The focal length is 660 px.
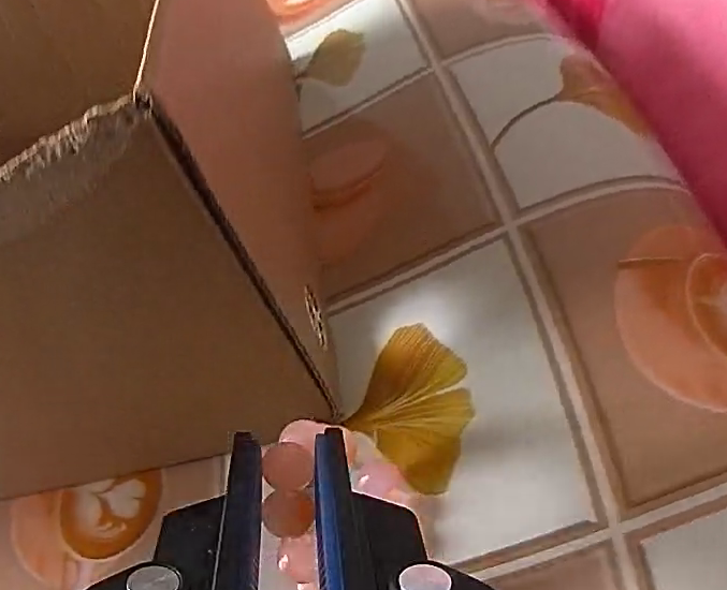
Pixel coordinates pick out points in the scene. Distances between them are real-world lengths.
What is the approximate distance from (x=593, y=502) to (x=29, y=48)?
0.323 m

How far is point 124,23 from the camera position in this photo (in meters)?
0.292

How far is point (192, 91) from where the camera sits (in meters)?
0.131

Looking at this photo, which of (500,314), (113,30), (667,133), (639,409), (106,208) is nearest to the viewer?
(106,208)

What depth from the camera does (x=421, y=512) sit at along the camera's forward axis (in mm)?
158

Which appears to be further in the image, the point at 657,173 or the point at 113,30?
the point at 113,30

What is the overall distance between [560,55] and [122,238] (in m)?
0.195

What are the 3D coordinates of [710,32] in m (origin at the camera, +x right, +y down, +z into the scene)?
(0.132, -0.097, 0.209)

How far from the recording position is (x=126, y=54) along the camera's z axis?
305 millimetres

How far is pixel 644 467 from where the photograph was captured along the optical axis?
0.459 feet

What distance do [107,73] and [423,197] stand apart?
19.6 centimetres

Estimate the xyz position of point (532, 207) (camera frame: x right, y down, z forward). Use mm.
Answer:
(52, -27, 198)

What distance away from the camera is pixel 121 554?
0.177 metres

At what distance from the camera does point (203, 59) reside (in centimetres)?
14.6

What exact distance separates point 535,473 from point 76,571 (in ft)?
0.453

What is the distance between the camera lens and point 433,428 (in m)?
0.170

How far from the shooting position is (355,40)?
0.991 ft

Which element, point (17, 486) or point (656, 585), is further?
point (17, 486)

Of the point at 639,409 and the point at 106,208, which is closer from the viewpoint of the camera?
the point at 106,208

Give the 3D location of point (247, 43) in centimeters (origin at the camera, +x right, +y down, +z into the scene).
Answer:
(-3.8, -8.6, 21.1)

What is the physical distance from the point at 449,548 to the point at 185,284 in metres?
0.087

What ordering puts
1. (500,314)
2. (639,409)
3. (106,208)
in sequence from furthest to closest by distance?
(500,314) > (639,409) > (106,208)

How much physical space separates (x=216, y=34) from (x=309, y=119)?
0.111 metres
